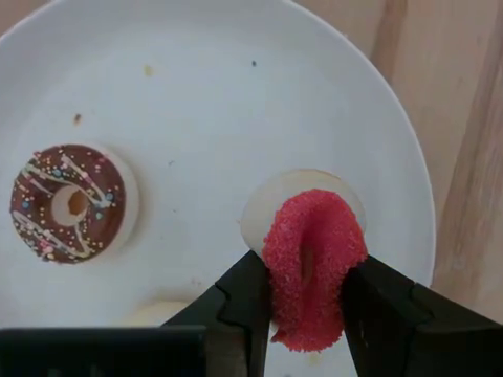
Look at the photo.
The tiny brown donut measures 1.8 inches across.
